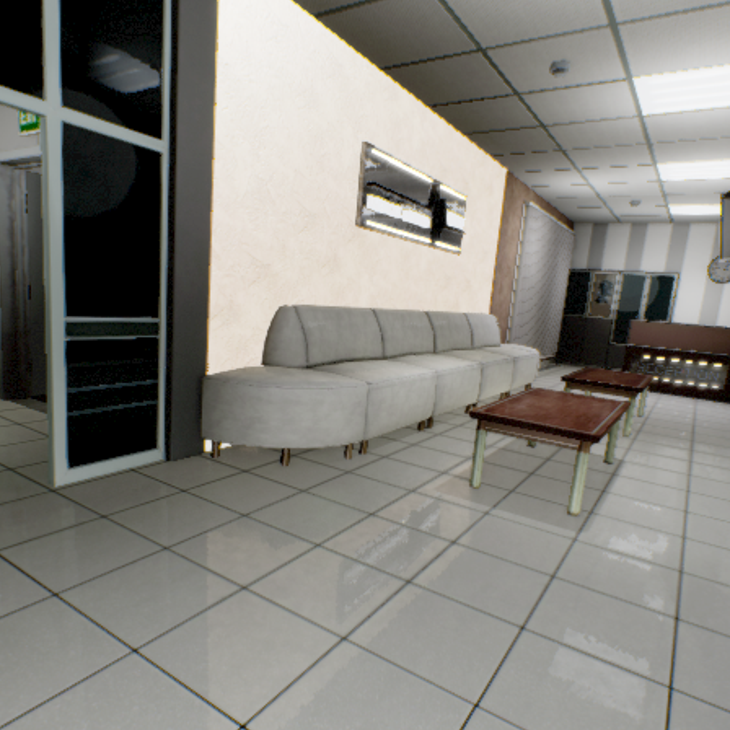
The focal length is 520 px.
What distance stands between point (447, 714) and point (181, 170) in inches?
126

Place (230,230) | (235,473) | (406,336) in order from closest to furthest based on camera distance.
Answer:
(235,473), (230,230), (406,336)

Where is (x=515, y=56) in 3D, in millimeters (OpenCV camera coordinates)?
(1254, -2572, 4520)

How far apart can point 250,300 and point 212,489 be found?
60.2 inches

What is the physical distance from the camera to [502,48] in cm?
440

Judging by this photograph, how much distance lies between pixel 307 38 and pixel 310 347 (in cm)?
238

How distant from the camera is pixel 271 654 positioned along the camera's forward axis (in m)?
1.72

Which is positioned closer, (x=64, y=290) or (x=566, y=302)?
(x=64, y=290)

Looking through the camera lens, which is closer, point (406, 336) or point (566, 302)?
point (406, 336)

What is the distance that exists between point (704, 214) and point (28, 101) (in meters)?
11.4

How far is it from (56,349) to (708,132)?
6.76 m

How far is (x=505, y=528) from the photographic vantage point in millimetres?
2904

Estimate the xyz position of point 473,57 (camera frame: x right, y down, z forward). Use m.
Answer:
(0.92, -2.61, 4.61)

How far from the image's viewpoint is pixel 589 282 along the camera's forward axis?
12.0 metres

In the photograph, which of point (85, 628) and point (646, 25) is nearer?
point (85, 628)

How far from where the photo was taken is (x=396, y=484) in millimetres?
3452

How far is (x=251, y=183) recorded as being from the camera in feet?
12.6

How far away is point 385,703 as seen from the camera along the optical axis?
1.55 m

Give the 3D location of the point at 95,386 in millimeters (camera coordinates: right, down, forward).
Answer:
(-1619, 137, 3088)

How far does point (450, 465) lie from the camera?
3.98 meters

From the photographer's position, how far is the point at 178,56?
126 inches

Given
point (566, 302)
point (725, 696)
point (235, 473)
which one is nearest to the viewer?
point (725, 696)

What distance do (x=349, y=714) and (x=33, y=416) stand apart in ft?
13.1
